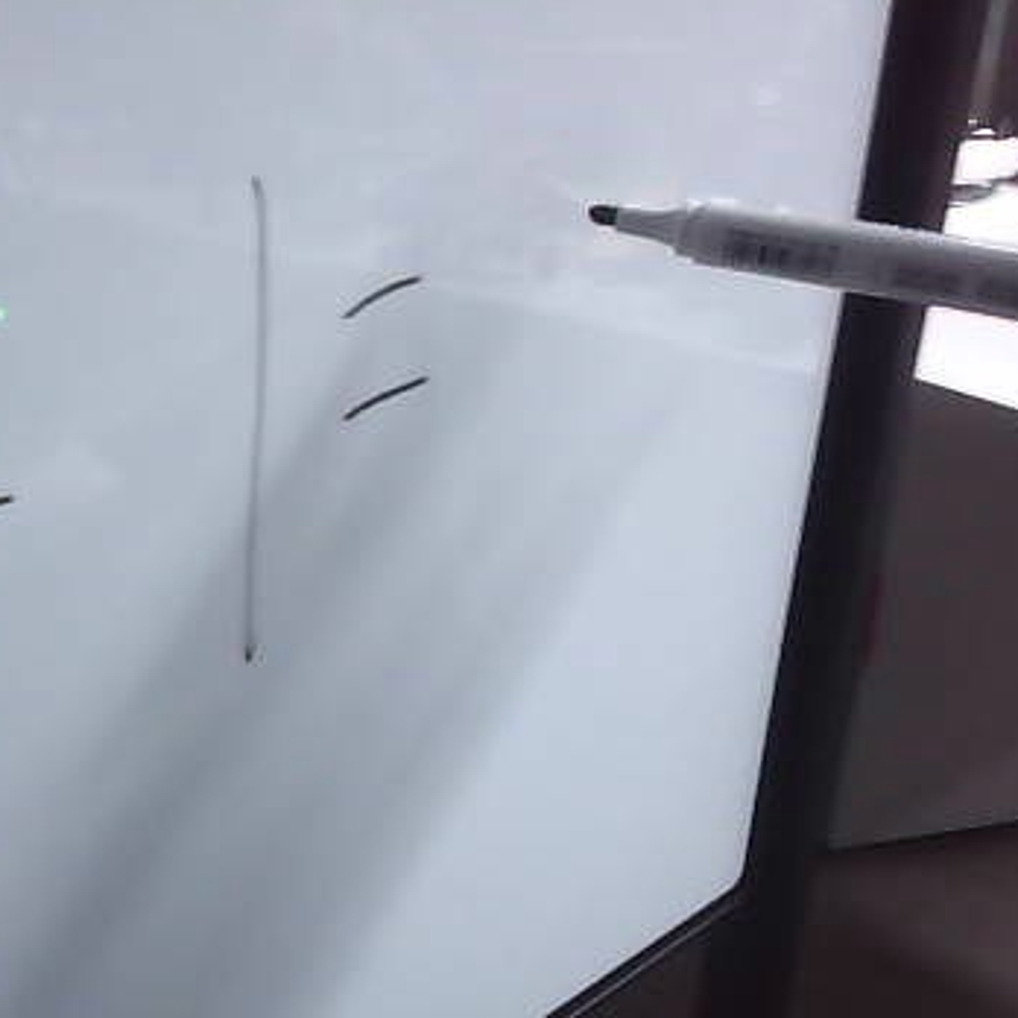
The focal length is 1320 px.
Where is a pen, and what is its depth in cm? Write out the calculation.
Pixel: (879, 261)
Edges: (882, 298), (893, 226)
Size in the image = √((893 - 882)² + (298 - 226)²) = 73 px
Actual size ≈ 1.5 cm
Depth = focal length · actual size / size in the image = 1320 · 1.5 / 73 = 27.1 cm
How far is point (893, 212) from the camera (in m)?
0.47
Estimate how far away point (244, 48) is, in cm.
29.8
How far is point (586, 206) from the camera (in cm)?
38.7
